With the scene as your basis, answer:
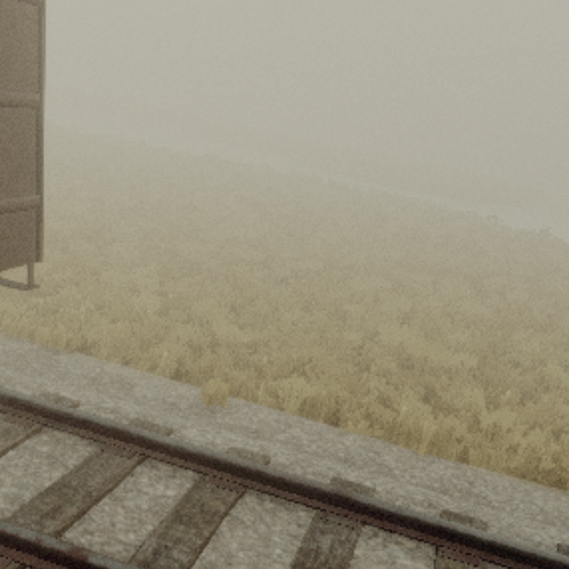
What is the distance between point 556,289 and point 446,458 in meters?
10.3

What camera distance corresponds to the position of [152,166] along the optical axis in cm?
2542

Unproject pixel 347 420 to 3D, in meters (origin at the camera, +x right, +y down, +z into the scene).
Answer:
(0.79, 1.72, 7.74)

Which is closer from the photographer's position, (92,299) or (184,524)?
(184,524)

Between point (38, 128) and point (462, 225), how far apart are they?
20731 mm

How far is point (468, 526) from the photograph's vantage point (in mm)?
5082

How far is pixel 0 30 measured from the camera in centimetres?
578

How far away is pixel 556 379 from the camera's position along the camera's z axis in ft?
33.3

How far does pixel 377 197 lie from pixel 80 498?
961 inches

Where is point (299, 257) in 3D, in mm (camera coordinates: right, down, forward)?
(396, -576, 15588)

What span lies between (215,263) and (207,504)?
9.43m

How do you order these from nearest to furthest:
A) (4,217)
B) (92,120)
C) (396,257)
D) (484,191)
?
(4,217) < (396,257) < (484,191) < (92,120)

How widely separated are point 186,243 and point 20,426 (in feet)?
27.2

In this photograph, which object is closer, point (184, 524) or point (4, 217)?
point (184, 524)

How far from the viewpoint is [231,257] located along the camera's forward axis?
46.2 ft

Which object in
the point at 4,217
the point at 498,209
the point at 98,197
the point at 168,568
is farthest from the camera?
the point at 498,209

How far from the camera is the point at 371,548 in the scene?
4726 millimetres

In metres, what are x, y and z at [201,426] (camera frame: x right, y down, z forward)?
(-0.82, 1.44, 6.29)

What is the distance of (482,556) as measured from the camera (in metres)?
4.69

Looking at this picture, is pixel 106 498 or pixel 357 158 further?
pixel 357 158

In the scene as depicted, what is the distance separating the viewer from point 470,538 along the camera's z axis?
4701 millimetres

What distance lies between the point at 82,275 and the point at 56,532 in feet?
23.5
